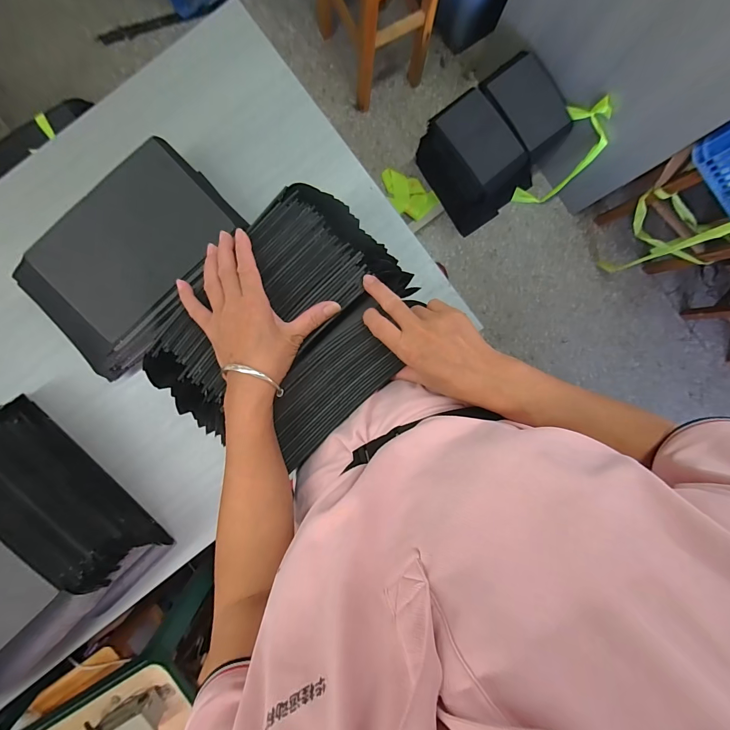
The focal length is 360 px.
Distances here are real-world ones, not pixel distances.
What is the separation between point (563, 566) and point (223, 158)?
622 mm

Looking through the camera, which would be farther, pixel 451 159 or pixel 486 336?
pixel 486 336

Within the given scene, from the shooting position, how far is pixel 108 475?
0.54m

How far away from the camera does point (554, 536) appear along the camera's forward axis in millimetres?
185

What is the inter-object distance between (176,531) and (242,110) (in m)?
0.64

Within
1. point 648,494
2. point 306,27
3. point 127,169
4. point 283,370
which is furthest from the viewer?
point 306,27

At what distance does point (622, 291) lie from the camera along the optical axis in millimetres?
1283

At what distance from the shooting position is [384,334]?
35.9 centimetres

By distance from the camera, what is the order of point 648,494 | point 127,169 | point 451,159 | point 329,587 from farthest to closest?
1. point 451,159
2. point 127,169
3. point 329,587
4. point 648,494

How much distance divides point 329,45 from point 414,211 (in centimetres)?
61.7

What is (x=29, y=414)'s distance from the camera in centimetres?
51.8

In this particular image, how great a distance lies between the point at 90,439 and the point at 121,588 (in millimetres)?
225

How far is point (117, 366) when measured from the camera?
1.600ft

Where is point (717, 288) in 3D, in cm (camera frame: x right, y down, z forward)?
(124.3, -27.1, 127.8)

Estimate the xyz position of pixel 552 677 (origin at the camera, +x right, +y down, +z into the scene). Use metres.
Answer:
(0.075, 0.125, 0.145)

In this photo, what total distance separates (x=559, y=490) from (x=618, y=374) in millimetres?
1352

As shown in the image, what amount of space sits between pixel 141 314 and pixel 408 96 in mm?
1222

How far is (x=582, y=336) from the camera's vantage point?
4.229 ft

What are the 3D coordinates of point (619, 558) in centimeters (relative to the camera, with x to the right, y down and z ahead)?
(11.7, 8.9, 16.8)

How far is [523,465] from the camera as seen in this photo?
0.23 metres

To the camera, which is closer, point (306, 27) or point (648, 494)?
point (648, 494)

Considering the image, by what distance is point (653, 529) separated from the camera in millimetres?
172

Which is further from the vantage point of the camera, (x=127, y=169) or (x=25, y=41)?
(x=25, y=41)
